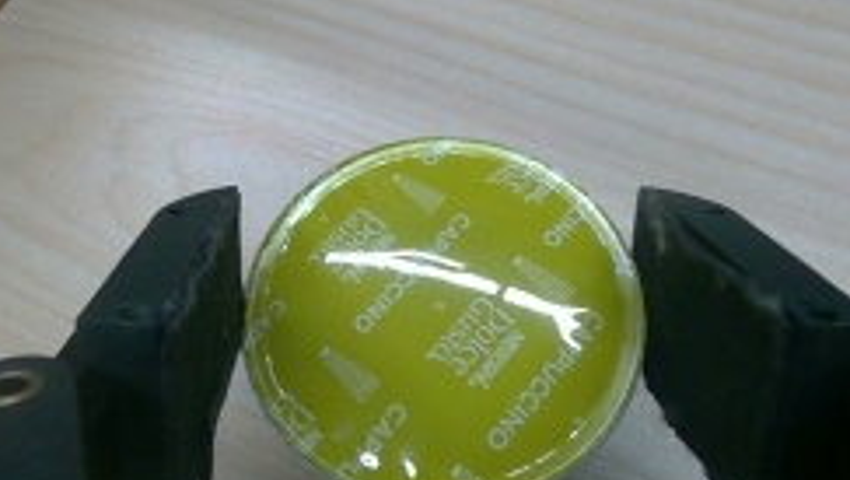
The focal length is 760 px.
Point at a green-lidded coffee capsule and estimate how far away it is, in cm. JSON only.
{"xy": [445, 299], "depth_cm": 8.6}
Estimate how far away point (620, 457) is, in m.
0.126
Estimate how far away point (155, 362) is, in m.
0.068
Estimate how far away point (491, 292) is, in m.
0.086
